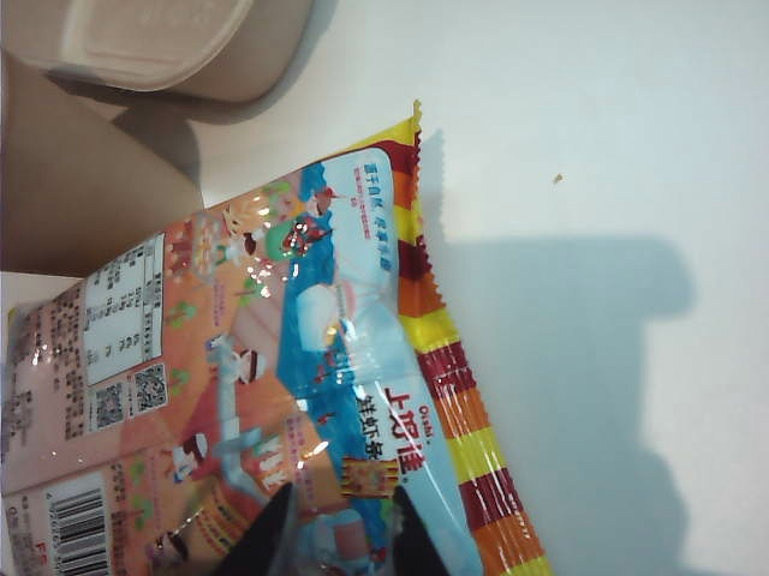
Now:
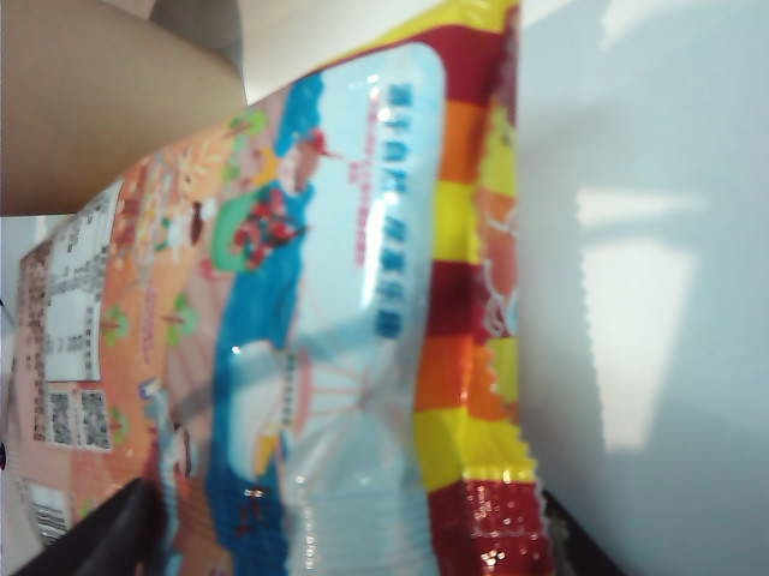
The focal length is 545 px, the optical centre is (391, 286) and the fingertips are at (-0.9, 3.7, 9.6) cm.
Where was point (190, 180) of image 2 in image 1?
[237, 222]
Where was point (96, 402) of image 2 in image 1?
[154, 374]
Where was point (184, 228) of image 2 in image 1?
[240, 247]
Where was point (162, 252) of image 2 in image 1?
[223, 263]
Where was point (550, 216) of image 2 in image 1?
[430, 242]
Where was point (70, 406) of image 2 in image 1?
[123, 389]
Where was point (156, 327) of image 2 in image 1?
[227, 301]
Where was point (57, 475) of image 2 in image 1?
[98, 455]
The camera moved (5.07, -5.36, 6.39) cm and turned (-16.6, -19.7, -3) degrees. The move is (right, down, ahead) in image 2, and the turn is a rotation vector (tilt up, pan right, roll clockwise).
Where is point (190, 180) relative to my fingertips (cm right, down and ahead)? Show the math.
In image 1: (237, 222)
Lens distortion: small
Corrected for the turn = (237, 222) rotated by (16.6, 19.7, 3) degrees = (433, 52)
Disparity in x = 433 - 190 = 243 px
Pixels from centre = 433 - 391 = 42 px
Depth = (focal length × move right - pixels from centre × move ahead) / disparity = (545 × 5.07 - 42 × 6.39) / 243 = (2763.15 - 268.38) / 243 = 2494.77 / 243 = 10.3 cm
Right of the camera = (x - centre x) × depth / focal length = (190 - 391) × 10.3 / 545 = -3.8 cm
Down from the camera = (y - centre y) × depth / focal length = (180 - 286) × 10.3 / 545 = -2.0 cm
From the fingertips = (right, down, depth) - fingertips = (-3.8, -2.0, 10.3) - (-0.9, 3.7, 9.6) = (-2.9, -5.7, 0.7) cm
Between the fingers? no
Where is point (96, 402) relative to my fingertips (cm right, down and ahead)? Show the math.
In image 1: (154, 374)
Lens distortion: small
Corrected for the turn = (154, 374) rotated by (16.6, 19.7, 3) degrees = (356, 206)
Disparity in x = 356 - 96 = 260 px
Pixels from centre = 356 - 391 = -35 px
Depth = (focal length × move right - pixels from centre × move ahead) / disparity = (545 × 5.07 - (-35) × 6.39) / 260 = (2763.15 - (-223.65)) / 260 = 2986.8 / 260 = 11.5 cm
Right of the camera = (x - centre x) × depth / focal length = (96 - 391) × 11.5 / 545 = -6.2 cm
Down from the camera = (y - centre y) × depth / focal length = (402 - 286) × 11.5 / 545 = 2.4 cm
From the fingertips = (right, down, depth) - fingertips = (-6.2, 2.4, 11.5) - (-0.9, 3.7, 9.6) = (-5.3, -1.3, 1.9) cm
Between the fingers? no
